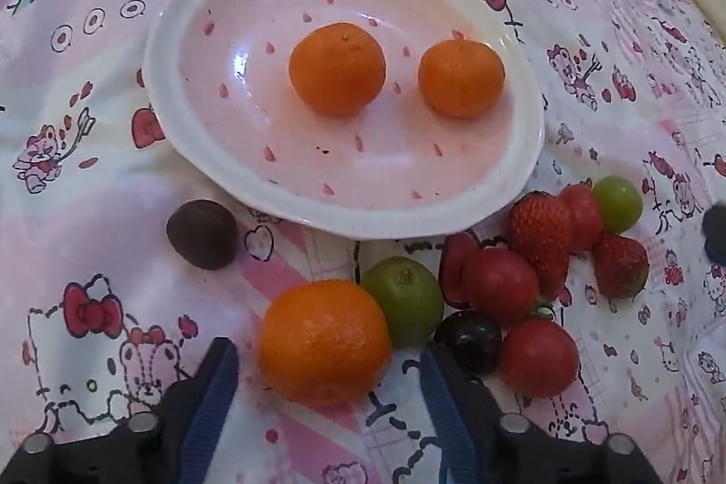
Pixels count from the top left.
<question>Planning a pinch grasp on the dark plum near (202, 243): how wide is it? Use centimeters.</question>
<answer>Around 2.7 centimeters, I'd say.</answer>
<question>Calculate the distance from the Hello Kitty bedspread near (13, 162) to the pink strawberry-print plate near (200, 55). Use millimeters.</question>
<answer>The distance is about 106 millimeters.</answer>
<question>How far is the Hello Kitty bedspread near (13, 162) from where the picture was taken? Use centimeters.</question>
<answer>Close to 13.4 centimeters.</answer>
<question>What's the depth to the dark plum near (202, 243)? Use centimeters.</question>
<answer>Depth: 12.6 centimeters.</answer>
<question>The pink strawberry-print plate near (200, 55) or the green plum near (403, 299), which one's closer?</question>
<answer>The green plum is nearer.</answer>
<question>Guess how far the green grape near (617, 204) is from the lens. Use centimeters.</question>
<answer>15.8 centimeters, roughly.</answer>
